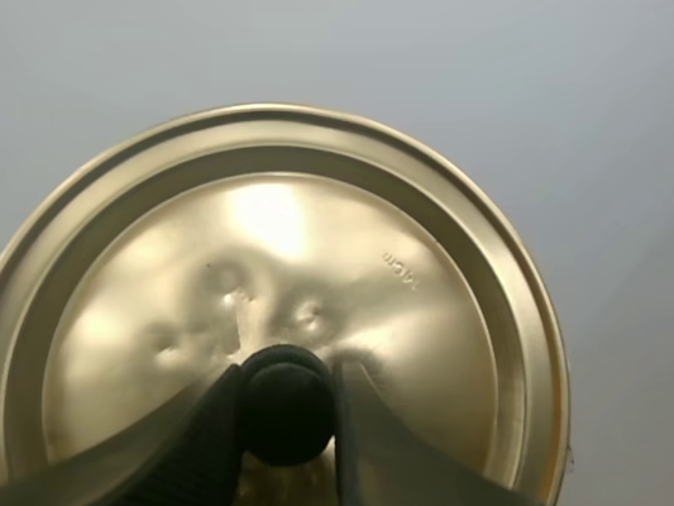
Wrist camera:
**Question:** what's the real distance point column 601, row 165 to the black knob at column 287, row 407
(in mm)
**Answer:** It's about 431 mm.

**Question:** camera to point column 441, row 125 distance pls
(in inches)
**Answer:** Around 16.4 in.

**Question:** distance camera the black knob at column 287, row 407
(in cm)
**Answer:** Close to 11.5 cm.

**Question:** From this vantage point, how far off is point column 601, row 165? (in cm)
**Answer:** It's about 44.5 cm away.

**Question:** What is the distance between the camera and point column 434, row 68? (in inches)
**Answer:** The depth is 16.3 in.

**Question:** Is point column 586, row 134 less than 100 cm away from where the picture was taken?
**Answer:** Yes.

